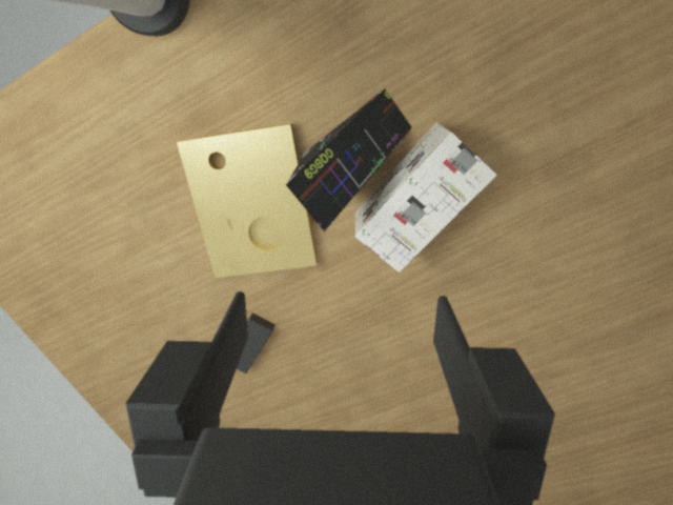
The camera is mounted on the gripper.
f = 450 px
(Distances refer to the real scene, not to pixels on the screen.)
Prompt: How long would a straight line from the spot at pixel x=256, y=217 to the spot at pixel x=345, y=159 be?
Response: about 167 mm

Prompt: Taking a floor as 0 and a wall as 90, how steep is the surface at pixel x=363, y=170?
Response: about 54 deg

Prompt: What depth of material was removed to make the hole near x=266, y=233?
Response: about 11 mm

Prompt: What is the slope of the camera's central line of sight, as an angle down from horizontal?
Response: about 67 deg

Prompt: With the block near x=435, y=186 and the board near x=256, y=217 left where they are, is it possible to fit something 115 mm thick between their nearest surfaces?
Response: no

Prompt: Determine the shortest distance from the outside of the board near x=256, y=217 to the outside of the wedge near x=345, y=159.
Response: about 8 mm

